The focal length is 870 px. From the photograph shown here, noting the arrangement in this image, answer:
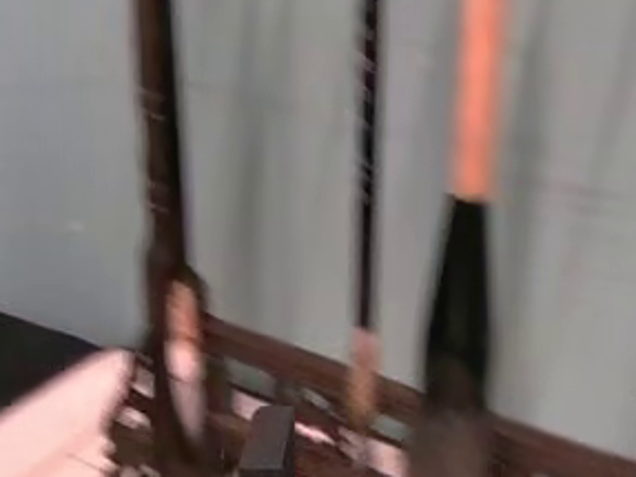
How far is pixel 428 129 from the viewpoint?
431 mm

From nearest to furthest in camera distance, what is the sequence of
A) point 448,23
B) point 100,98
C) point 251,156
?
point 448,23 < point 251,156 < point 100,98

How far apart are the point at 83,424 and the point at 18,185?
0.188 meters

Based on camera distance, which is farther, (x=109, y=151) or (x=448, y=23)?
(x=109, y=151)

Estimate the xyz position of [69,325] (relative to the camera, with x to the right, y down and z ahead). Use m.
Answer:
(-0.168, 0.058, 0.632)

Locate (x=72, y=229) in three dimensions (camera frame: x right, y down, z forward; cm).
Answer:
(-16.0, -0.7, 60.1)

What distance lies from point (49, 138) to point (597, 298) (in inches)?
14.39

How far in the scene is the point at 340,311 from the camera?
500 mm

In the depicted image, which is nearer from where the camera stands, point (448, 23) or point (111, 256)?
point (448, 23)

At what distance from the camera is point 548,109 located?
0.389 metres

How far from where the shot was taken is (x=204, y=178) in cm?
52.5

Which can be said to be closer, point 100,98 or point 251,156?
point 251,156

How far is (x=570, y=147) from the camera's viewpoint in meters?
0.388

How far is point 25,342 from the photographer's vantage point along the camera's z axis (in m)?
0.594

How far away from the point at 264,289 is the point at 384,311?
0.263 feet

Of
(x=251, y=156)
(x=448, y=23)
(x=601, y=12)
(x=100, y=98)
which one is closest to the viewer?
(x=601, y=12)

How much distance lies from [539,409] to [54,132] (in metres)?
0.350

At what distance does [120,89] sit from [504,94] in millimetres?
248

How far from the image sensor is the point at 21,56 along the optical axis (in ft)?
1.888

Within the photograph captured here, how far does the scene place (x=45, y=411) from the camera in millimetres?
522

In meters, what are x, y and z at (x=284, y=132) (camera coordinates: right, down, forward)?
(-0.017, -0.059, 0.484)

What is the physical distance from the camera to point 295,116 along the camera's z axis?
476mm

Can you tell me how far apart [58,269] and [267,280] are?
17.5 centimetres
